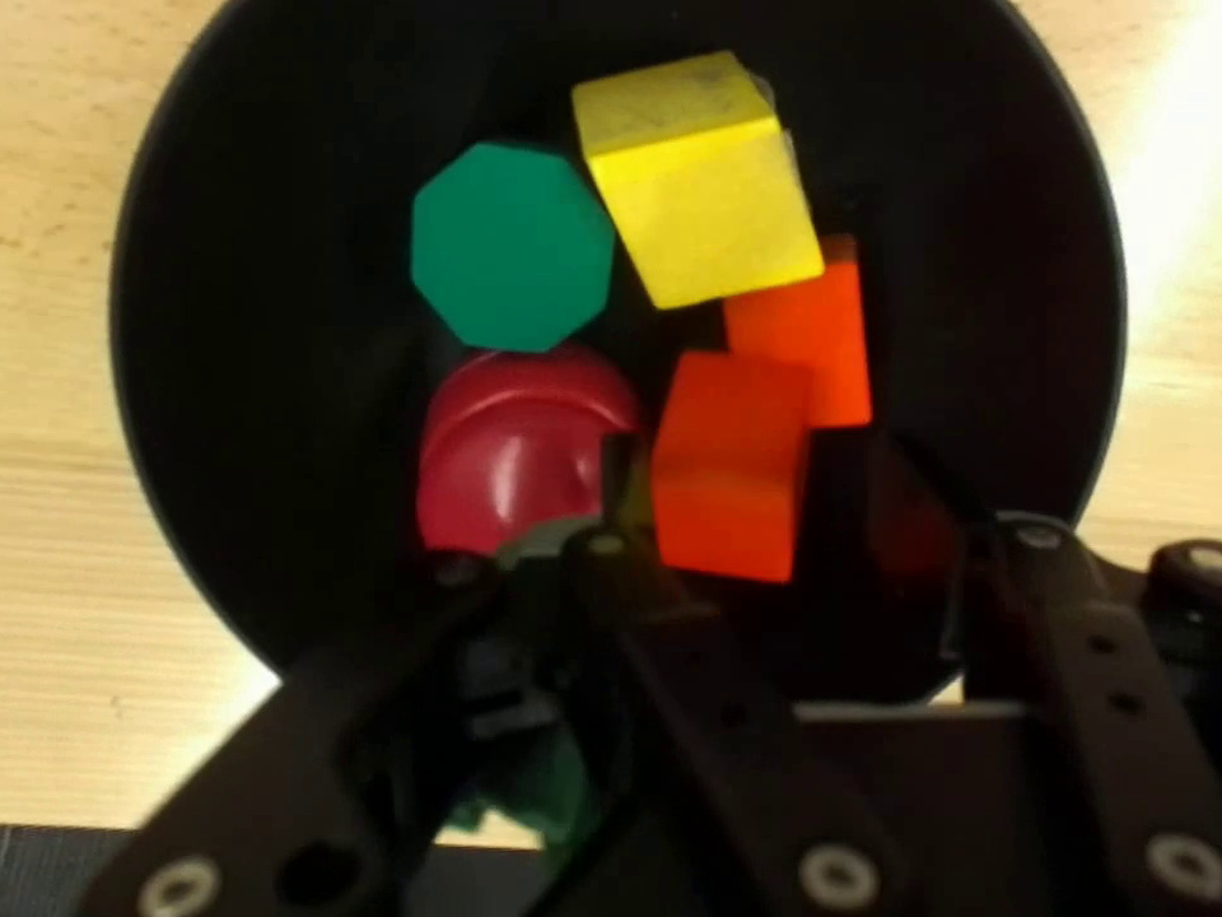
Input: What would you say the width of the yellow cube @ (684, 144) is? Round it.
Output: That'd be about 3cm.
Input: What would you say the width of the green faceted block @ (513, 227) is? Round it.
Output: Close to 4cm.
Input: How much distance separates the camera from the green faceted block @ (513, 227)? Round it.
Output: Its depth is about 17cm.
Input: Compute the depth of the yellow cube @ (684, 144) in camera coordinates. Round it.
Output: Roughly 16cm from the viewpoint.
